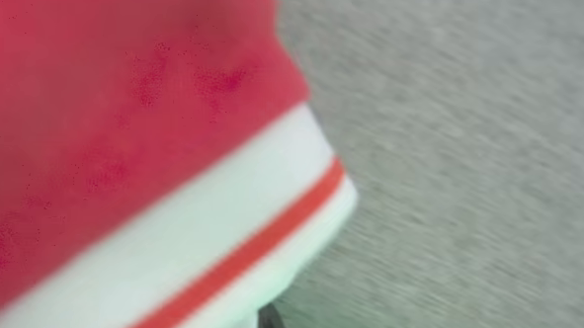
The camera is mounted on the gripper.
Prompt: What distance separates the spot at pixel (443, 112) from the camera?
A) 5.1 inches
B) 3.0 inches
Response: A

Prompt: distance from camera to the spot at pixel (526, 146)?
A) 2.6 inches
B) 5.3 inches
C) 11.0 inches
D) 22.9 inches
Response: B

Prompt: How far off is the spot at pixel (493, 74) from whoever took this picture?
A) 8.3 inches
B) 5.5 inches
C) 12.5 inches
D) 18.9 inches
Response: B

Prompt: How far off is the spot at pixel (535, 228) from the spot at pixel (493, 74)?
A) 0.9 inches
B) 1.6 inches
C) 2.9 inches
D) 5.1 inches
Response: B

